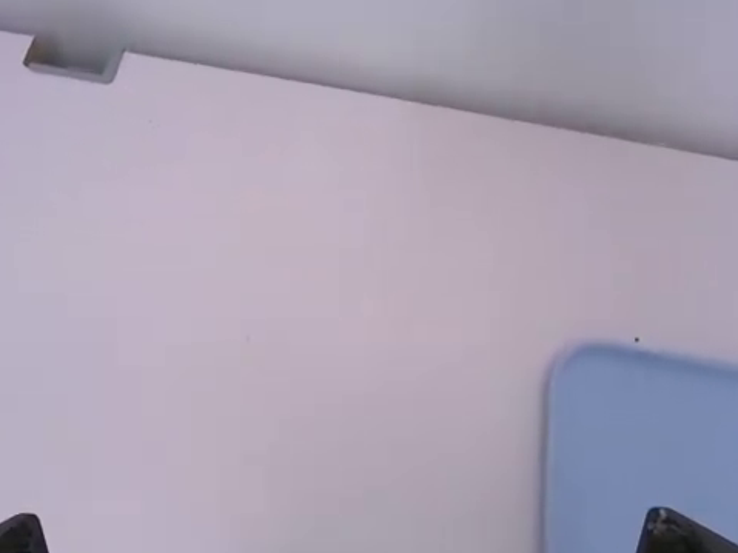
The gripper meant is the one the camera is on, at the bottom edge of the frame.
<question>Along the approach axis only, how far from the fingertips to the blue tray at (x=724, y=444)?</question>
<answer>22.6cm.</answer>
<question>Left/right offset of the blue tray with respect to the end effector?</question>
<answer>23.2cm to the right.</answer>
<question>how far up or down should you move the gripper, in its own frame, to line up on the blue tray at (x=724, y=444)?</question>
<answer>15.2cm down.</answer>
